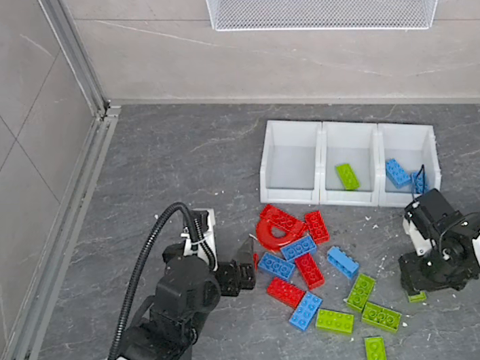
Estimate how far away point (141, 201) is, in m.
1.050
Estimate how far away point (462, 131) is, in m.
1.181
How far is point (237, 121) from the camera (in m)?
1.198
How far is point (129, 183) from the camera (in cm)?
108.1
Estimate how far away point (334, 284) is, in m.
0.932
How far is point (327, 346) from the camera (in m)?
0.860
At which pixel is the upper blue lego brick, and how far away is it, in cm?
(303, 246), 95.8 cm
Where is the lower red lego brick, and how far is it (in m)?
(286, 292), 0.901 m
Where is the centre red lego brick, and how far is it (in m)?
(305, 263), 0.936 m
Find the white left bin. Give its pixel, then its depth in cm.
(290, 172), 108.8 cm
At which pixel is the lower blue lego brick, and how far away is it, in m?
(303, 314), 0.881 m
